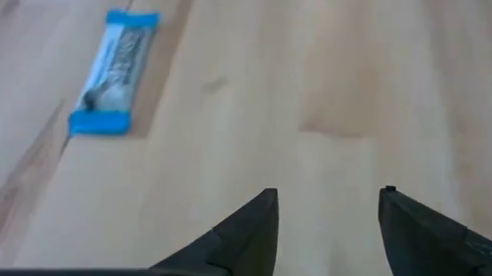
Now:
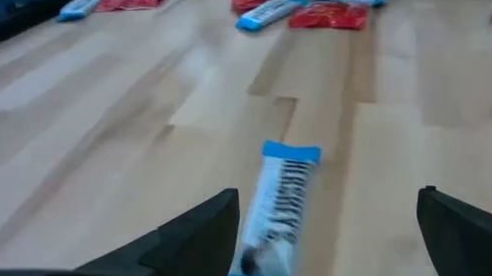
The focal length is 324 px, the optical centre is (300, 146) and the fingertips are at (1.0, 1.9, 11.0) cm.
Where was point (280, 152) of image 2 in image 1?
[123, 20]
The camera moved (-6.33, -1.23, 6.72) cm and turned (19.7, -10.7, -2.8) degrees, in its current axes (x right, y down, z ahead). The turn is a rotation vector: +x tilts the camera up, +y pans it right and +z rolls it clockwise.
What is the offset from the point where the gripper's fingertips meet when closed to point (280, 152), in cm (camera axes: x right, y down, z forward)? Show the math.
Same point in image 1: (123, 20)
Lens distortion: small
Corrected for the turn = (123, 20) rotated by (-19.7, 10.7, 2.8) degrees = (207, 136)
Disparity in x = 207 − 280 = -73 px
Pixels from centre = 207 − 300 = -93 px
Depth = (focal length × move right − pixels from centre × move ahead) / disparity = (324 × (-6.33) − (-93) × 6.72) / (-73) = (-2050.92 − (-624.96)) / (-73) = -1425.96 / (-73) = 19.5 cm
Right of the camera = (x − centre x) × depth / focal length = (280 − 300) × 19.5 / 324 = -1.2 cm
Down from the camera = (y − centre y) × depth / focal length = (152 − 146) × 19.5 / 324 = 0.4 cm
From the fingertips = (right, down, depth) − fingertips = (-1.2, 0.4, 19.5) − (1.0, 1.9, 11.0) = (-2.2, -1.5, 8.5) cm
Would closing now pinch that exact spot? no
